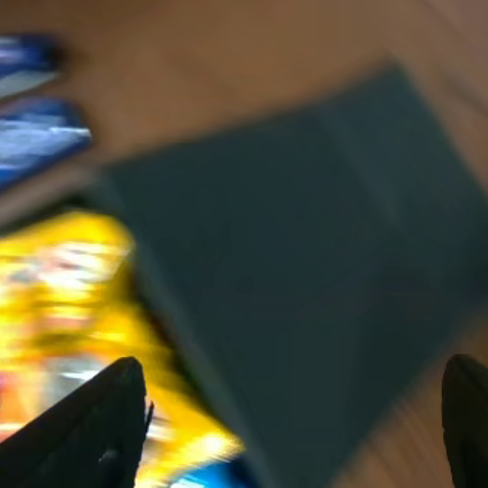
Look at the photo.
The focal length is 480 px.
Prompt: By how much, and which way, is the container located at (307, 235) off to the side of the gripper in inches?
Response: right: 0.4

Prompt: what depth is the container located at (307, 235) at
In inches, please.
Response: 11.6

